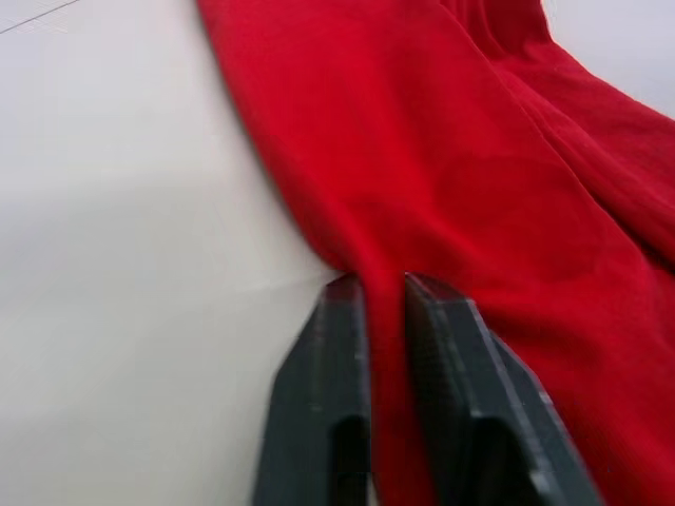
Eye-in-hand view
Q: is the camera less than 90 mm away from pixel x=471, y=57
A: No.
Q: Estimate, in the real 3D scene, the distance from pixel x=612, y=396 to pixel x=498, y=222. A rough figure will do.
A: 49 mm.
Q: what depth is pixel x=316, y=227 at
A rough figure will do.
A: 102 mm.
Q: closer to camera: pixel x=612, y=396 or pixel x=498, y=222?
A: Pixel x=612, y=396.
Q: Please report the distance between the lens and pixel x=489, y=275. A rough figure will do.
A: 100 mm.
